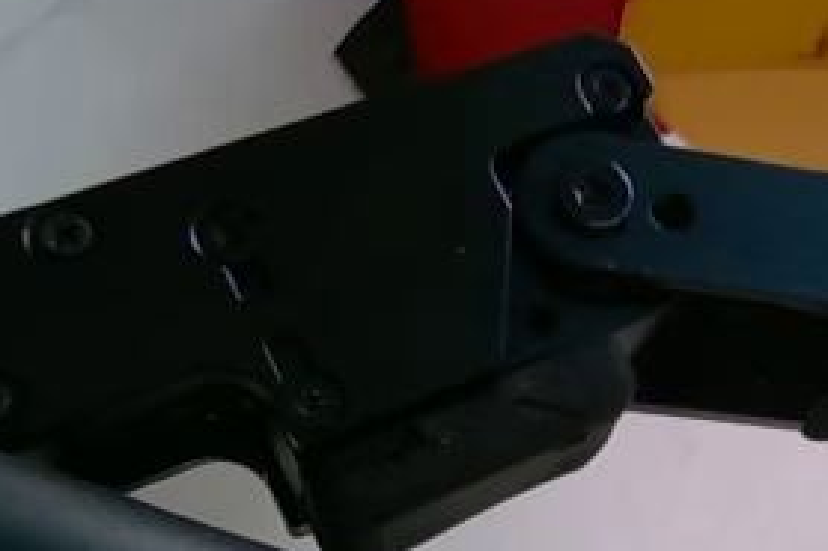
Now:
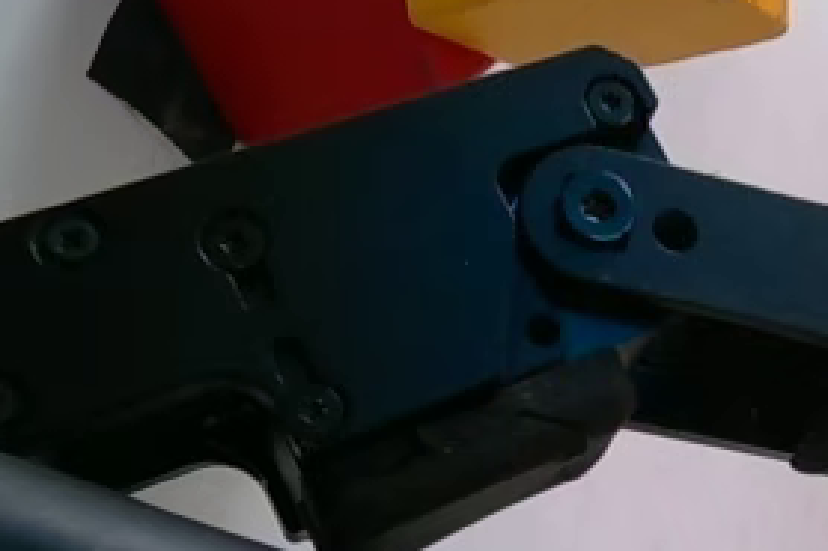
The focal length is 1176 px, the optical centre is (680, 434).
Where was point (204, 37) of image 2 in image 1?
[431, 51]
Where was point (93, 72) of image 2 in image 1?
[338, 52]
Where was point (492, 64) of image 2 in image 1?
[666, 134]
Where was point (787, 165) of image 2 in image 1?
out of view
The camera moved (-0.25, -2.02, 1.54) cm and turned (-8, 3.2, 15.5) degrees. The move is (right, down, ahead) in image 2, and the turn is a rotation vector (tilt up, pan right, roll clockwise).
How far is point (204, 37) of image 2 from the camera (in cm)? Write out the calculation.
In image 1: (431, 51)
Lens distortion: small
Without the rotation = (431, 51) rotated by (8, -3.2, -15.5) degrees = (223, -49)
Disparity in y = -49 - 37 = -86 px
Pixels from centre = -49 - 434 = -483 px
Depth = (focal length × move down - pixels from centre × move ahead) / disparity = (1176 × (-2.02) - (-483) × 1.54) / (-86) = (-2375.52 - (-743.82)) / (-86) = -1631.7 / (-86) = 19.0 cm
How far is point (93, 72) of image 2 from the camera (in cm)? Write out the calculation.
In image 1: (338, 52)
Lens distortion: small
Without the rotation = (338, 52) rotated by (8, -3.2, -15.5) degrees = (126, -22)
Disparity in y = -22 - 72 = -94 px
Pixels from centre = -22 - 434 = -456 px
Depth = (focal length × move down - pixels from centre × move ahead) / disparity = (1176 × (-2.02) - (-456) × 1.54) / (-94) = (-2375.52 - (-702.24)) / (-94) = -1673.28 / (-94) = 17.8 cm
